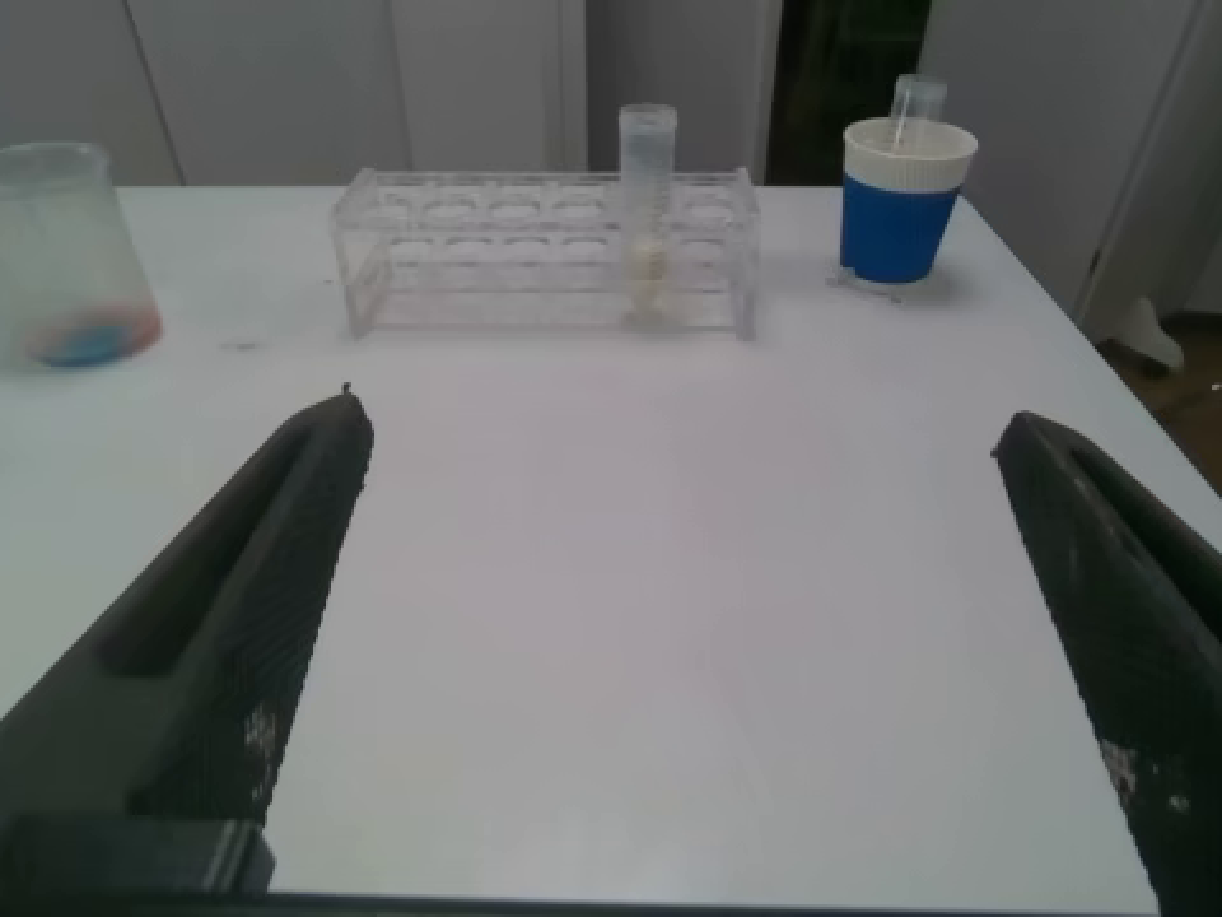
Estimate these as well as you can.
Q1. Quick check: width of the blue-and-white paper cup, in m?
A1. 0.062

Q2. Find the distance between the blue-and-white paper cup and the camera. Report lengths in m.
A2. 0.481

